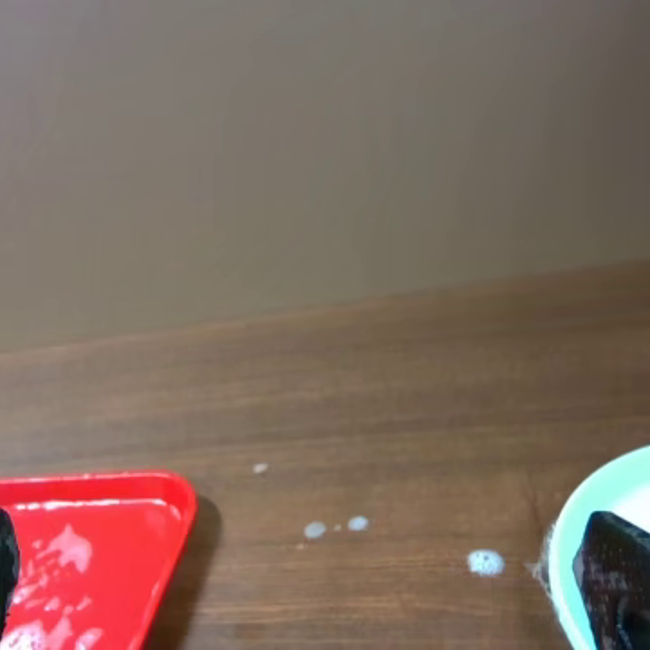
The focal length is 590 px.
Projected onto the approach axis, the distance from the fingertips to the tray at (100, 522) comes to 222mm.
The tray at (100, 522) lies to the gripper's left.
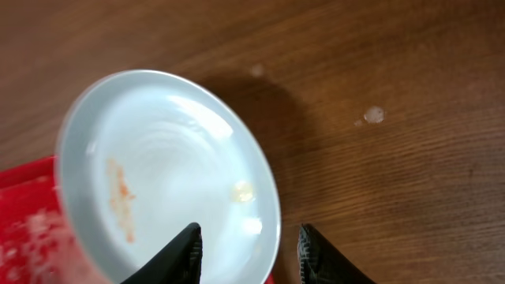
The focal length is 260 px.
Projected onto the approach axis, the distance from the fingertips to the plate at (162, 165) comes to 111mm.
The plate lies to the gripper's left.
